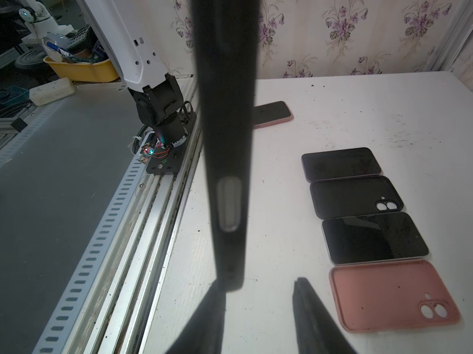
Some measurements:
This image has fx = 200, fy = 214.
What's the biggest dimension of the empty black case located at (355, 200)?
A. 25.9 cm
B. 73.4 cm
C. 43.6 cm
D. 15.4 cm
D.
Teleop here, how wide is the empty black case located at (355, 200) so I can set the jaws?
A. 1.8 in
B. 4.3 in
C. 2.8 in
C.
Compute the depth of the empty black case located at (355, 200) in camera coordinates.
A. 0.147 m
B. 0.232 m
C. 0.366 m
C.
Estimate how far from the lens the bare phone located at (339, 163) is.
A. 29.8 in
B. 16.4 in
B.
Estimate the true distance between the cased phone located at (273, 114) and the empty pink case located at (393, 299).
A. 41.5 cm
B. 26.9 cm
A.
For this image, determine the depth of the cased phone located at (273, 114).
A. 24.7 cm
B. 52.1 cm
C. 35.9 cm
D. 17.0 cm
B.
